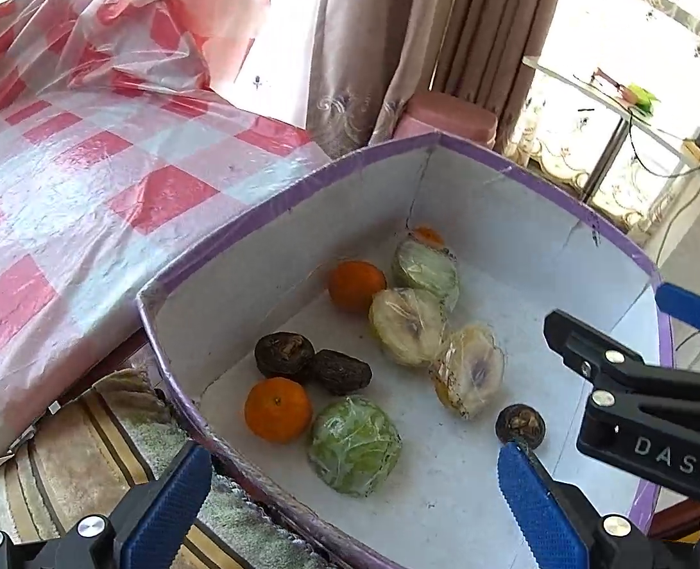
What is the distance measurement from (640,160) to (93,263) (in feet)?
6.319

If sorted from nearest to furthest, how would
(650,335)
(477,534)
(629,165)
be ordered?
(477,534) → (650,335) → (629,165)

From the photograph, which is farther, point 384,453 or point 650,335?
point 650,335

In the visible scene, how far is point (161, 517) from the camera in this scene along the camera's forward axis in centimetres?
6.9

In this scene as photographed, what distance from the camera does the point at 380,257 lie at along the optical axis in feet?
1.227

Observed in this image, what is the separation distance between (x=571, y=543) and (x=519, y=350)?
28.5cm

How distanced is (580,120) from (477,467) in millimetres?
1709

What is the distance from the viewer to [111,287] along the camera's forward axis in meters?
0.168

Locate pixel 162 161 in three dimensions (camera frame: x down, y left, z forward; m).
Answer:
(-0.090, 0.130, 0.247)

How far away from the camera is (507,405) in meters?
0.281

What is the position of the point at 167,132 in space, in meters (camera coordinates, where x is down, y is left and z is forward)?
(-0.127, 0.145, 0.279)

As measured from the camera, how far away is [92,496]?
104 mm

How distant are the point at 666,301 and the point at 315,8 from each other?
1.052m

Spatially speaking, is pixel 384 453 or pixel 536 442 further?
pixel 536 442

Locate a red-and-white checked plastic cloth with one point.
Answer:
(1, 222)

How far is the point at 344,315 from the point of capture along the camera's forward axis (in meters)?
0.318

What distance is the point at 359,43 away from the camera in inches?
35.93

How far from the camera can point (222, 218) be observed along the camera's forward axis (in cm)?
20.9
